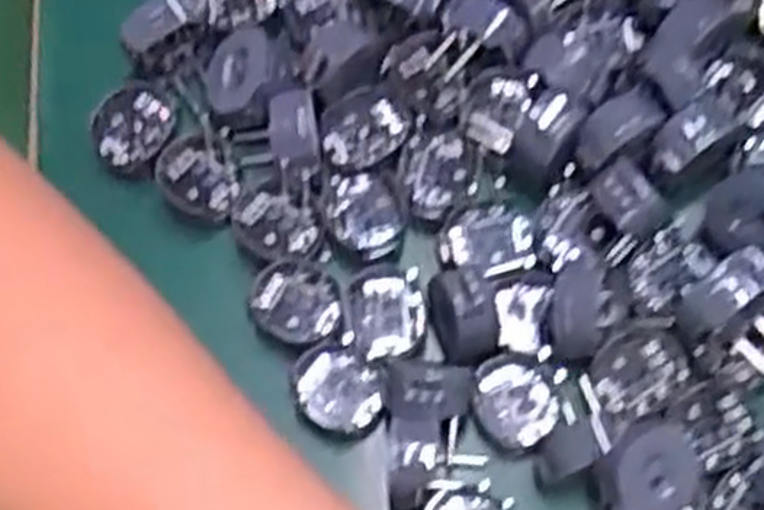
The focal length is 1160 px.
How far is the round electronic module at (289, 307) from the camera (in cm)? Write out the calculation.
Edges: (248, 307), (342, 307)
Real size ≈ 2.9 cm
Size in pixels = 342 - 248 = 94 px
Depth = focal length × real size / size in pixels = 1160 × 2.9 / 94 = 35.8 cm
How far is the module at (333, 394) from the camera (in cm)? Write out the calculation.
Edges: (338, 345), (338, 442)
Real size ≈ 3.0 cm
Size in pixels = 442 - 345 = 97 px
Depth = focal length × real size / size in pixels = 1160 × 3.0 / 97 = 35.9 cm
